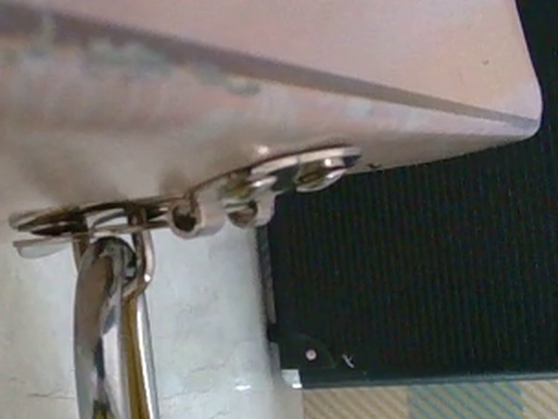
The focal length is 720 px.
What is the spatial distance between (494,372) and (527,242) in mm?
80

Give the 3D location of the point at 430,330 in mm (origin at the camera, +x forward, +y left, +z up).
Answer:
(460, -92, -75)

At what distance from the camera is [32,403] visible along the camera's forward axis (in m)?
0.21

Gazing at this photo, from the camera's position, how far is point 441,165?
18.34 inches

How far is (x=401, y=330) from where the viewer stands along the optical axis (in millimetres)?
464

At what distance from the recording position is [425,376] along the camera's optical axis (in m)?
0.46

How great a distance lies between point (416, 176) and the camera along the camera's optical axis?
46.9 cm

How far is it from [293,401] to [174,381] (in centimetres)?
23.2

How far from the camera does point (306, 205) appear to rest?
487 mm

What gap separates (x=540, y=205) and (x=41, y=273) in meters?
0.32

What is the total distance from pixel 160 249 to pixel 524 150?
24.0 centimetres

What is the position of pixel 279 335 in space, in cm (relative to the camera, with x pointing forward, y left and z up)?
(48.5, 0.1, -8.5)

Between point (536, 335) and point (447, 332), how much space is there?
4.9cm

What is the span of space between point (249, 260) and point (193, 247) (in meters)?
0.11

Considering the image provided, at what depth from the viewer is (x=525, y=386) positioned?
60.7cm

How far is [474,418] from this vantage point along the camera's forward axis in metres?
0.61

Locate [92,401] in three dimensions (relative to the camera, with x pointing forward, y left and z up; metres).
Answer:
(0.070, 0.019, -0.020)

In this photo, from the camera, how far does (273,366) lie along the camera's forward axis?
50.1 centimetres
